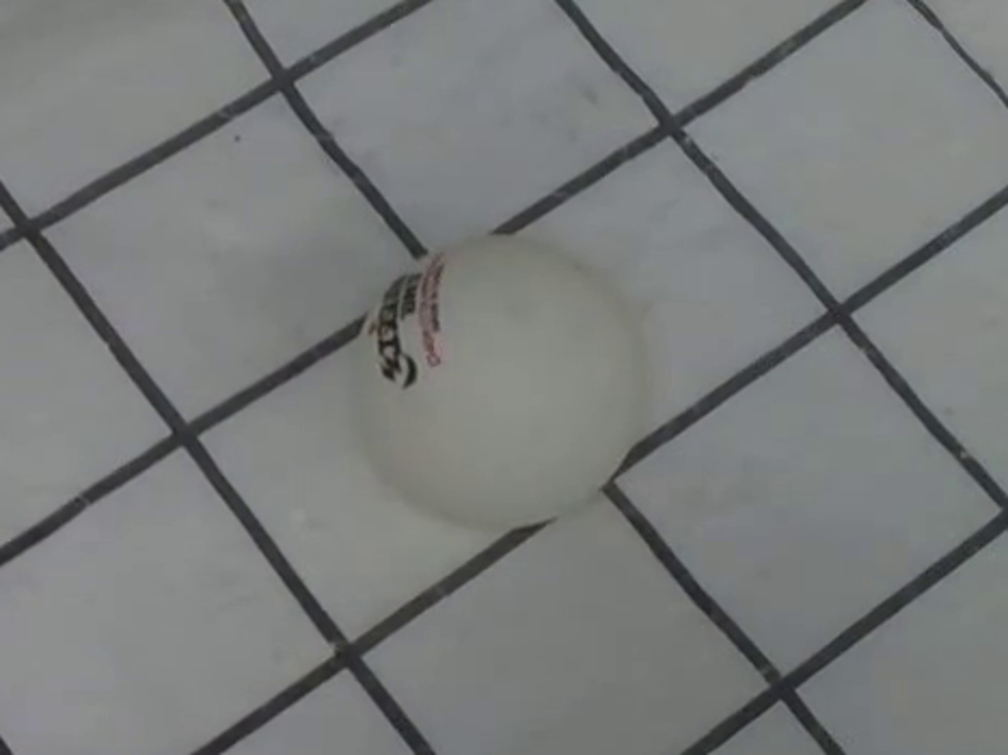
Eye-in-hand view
> Edge to edge, how wide is the white table tennis ball located at (501, 380)? No need to be exact.
Around 4 cm.
